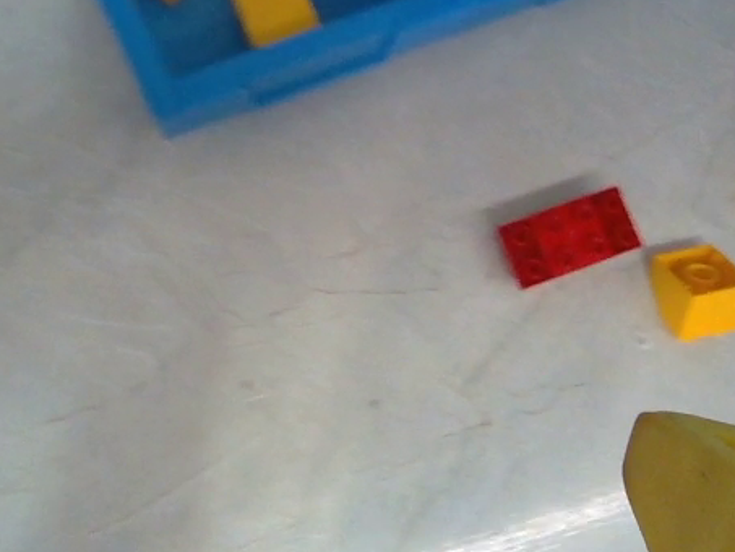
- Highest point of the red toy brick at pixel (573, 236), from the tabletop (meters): 0.021
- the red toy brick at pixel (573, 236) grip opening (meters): 0.030
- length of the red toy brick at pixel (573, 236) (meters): 0.062
